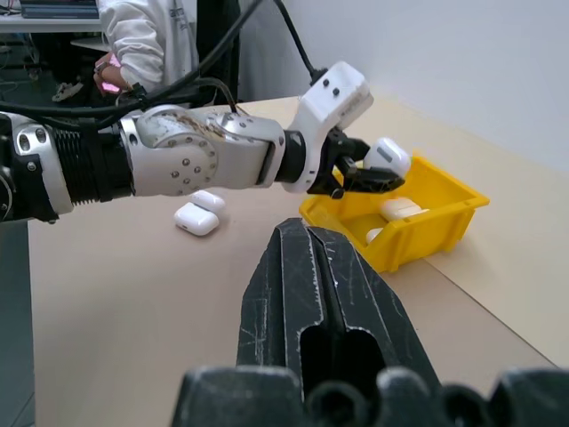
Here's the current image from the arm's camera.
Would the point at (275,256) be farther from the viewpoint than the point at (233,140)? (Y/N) N.
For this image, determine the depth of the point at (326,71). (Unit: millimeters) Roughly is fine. 306
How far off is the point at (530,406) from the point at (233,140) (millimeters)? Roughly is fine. 253
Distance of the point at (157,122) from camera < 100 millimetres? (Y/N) N.
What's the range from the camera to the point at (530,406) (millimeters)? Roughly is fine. 43
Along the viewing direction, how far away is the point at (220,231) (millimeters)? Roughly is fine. 412
